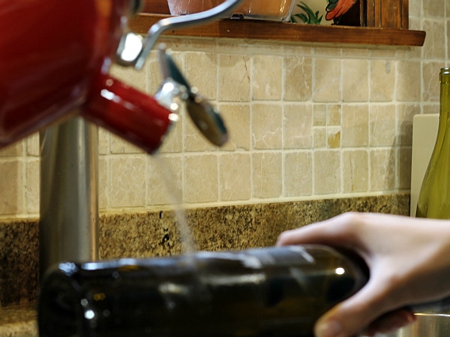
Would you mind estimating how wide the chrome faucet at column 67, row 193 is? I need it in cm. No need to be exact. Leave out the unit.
5
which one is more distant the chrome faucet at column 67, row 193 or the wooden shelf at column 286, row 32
wooden shelf
